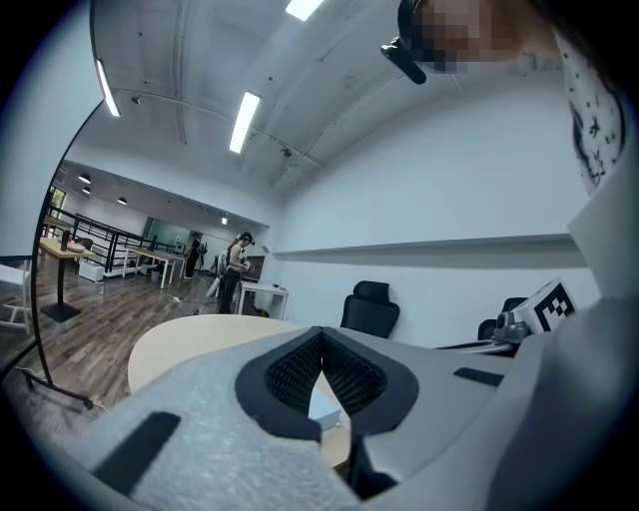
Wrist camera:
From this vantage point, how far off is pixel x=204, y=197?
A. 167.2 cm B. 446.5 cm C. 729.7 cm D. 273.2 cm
D
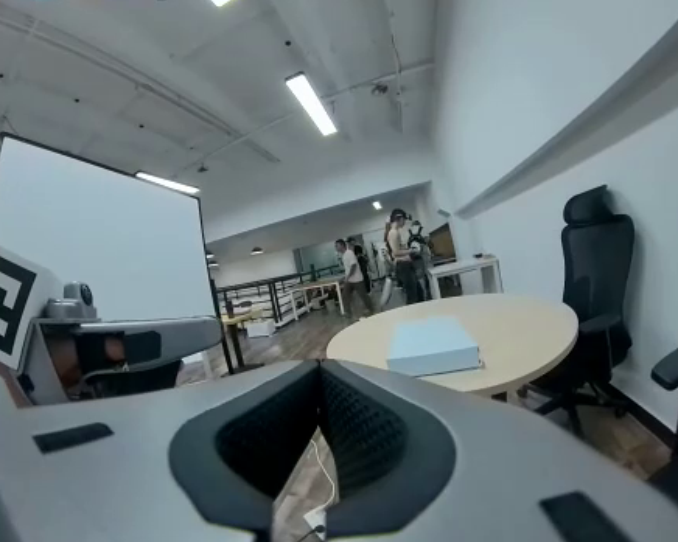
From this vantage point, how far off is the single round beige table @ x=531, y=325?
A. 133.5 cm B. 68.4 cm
B
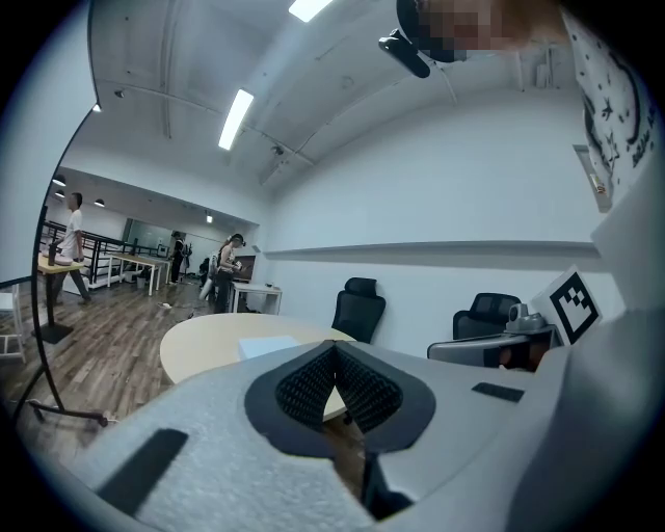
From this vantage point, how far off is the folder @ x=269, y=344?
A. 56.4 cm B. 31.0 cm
A
